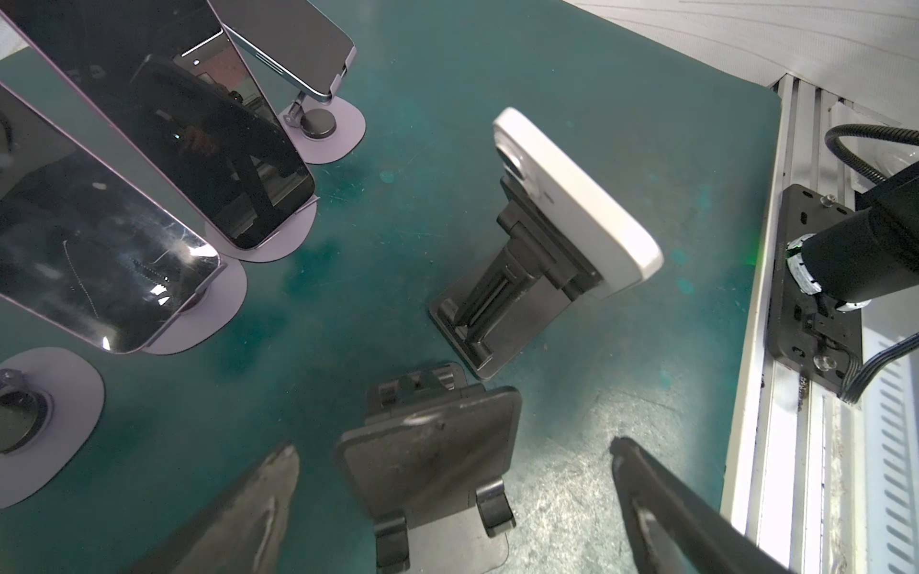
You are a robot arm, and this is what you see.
The vertical direction in the image that takes the gripper toward the white phone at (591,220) is up.
If the white phone were picked up and set down at the black folding phone stand at (426,461), it would have traveled across the image to the left.
For the round grey stand at (72,377) to end up where the white phone at (591,220) is, the camera-frame move is 29.1 cm to the right, 7.8 cm up and 11.5 cm back.
Relative to the round grey stand at (72,377), the black folding phone stand at (426,461) in camera depth is closer.
The white phone is the target; the vertical direction the black folding phone stand at (426,461) needs to travel in the image is up.
